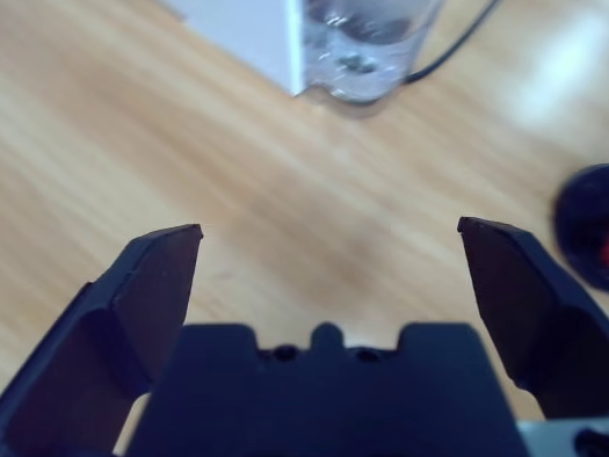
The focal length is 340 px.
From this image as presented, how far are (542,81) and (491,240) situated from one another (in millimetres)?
288

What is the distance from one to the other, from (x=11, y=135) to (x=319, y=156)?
0.256 meters

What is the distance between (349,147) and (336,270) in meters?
0.104

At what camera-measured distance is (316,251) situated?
10.65 inches

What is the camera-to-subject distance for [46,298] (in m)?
0.266

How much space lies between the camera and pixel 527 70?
0.302 meters

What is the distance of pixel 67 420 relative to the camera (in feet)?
0.209

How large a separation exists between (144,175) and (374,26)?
204 mm

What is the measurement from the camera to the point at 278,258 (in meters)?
0.270

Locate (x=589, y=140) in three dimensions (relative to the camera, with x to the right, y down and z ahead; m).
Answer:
(0.248, -0.077, 0.286)

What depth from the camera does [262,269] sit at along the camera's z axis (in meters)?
0.268

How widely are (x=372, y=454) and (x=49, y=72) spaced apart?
390 millimetres

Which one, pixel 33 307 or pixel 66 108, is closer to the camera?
pixel 33 307

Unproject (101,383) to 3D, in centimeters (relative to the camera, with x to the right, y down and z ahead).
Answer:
(-4.3, 3.3, 7.4)

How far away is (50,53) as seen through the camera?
317mm

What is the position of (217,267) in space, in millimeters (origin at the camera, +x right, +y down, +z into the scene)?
(-67, 30, 269)

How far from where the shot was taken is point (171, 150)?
29.3cm

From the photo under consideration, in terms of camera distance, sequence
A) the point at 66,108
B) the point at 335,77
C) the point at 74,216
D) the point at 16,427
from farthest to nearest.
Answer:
1. the point at 66,108
2. the point at 74,216
3. the point at 335,77
4. the point at 16,427

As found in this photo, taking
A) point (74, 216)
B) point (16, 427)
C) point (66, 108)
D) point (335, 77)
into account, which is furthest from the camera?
point (66, 108)

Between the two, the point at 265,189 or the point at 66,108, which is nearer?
the point at 265,189

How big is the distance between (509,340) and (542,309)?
0.054 feet

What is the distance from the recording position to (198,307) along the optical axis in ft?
0.861

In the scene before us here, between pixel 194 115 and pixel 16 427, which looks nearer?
pixel 16 427
